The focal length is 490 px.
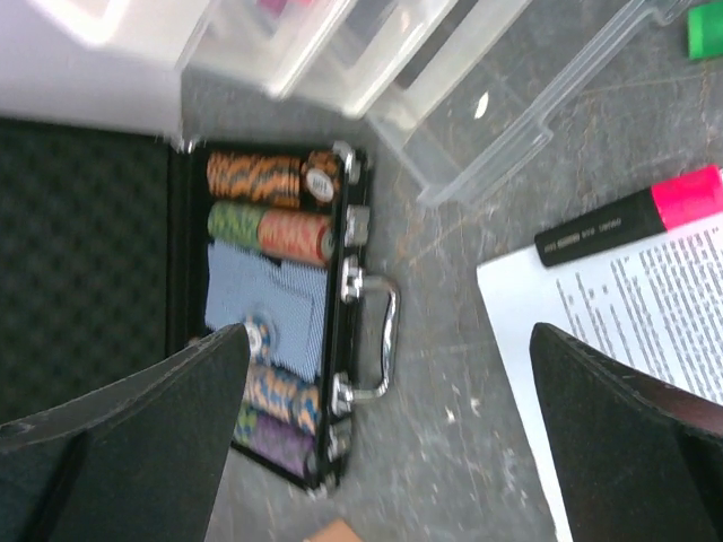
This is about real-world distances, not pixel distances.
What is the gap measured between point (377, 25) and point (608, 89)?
14.4cm

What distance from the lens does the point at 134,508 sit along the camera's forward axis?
86mm

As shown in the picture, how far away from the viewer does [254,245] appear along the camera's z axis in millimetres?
432

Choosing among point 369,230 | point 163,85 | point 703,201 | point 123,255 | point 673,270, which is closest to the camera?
point 703,201

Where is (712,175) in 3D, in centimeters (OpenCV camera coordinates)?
(18.4, -5.0, 24.2)

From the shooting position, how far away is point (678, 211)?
252 mm

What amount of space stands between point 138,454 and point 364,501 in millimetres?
394

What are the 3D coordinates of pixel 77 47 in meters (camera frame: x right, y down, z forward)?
(-0.273, -0.216, 0.488)

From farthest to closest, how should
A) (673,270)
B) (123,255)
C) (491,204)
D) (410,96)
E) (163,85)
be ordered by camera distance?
1. (163,85)
2. (123,255)
3. (410,96)
4. (491,204)
5. (673,270)

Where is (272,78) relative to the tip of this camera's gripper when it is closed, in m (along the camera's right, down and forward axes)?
(-0.054, -0.119, 0.108)

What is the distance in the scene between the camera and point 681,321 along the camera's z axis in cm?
26.4

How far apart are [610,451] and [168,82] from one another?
0.587m

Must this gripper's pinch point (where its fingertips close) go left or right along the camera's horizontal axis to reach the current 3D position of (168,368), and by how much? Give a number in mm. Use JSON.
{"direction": "left", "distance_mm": 50}

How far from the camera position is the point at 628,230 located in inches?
10.57

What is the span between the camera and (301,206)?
16.40 inches

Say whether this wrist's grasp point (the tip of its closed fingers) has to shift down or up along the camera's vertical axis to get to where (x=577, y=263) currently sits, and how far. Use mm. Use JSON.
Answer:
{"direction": "up", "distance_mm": 24}

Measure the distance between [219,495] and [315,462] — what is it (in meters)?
0.226

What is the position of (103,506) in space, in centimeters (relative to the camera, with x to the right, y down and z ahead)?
(-4.0, 3.6, 7.7)

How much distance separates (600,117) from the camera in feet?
0.951

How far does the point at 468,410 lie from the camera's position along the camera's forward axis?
1.197 feet

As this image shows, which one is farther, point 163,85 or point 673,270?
point 163,85

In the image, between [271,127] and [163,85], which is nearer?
[271,127]

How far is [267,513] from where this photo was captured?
20.64 inches

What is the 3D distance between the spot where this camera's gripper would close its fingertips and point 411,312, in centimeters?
24.2

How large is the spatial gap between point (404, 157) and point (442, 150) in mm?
33

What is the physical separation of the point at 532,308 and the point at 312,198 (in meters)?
0.199
